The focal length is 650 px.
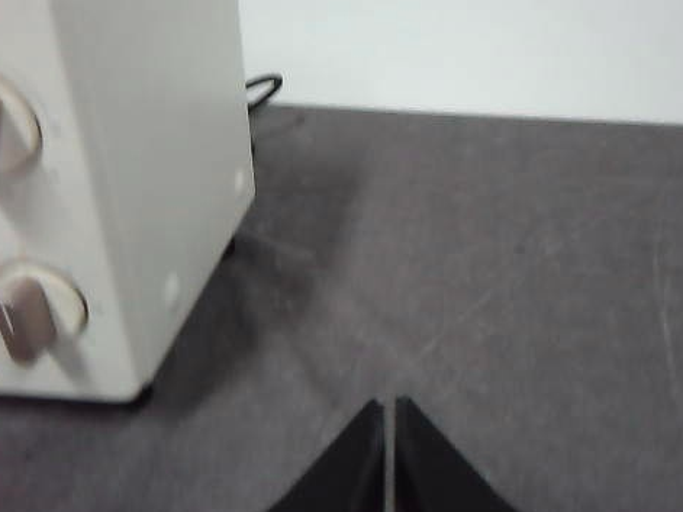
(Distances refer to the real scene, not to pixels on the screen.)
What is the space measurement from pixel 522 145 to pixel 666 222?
17.0 cm

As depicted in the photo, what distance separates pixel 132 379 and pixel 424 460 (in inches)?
8.40

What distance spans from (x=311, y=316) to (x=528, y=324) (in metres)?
0.13

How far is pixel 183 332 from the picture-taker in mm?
372

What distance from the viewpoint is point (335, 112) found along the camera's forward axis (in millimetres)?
693

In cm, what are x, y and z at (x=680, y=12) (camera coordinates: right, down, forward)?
(32.4, -23.3, 61.0)

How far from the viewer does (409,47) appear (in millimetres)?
666

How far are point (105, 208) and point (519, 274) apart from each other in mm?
274

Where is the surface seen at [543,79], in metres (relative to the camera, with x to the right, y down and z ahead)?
(0.207, -0.182, 0.662)

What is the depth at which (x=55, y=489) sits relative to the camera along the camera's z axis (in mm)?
281

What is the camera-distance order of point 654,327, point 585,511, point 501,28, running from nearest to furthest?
point 585,511
point 654,327
point 501,28

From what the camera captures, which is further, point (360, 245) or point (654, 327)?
point (360, 245)

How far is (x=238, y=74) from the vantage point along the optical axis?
391 millimetres

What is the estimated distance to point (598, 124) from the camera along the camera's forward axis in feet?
2.22

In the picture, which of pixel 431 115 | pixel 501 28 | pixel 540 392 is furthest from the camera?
pixel 431 115

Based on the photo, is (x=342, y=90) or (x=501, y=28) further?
(x=342, y=90)

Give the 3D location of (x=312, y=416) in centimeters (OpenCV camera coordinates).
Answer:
(-1.4, 7.8, 31.6)

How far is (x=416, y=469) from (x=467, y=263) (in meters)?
0.35

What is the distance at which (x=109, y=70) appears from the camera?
0.24 metres

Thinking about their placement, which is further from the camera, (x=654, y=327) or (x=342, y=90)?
(x=342, y=90)

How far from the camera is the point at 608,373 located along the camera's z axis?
1.122 ft

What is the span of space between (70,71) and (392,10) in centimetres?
49.2

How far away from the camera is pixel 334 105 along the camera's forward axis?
0.71 metres
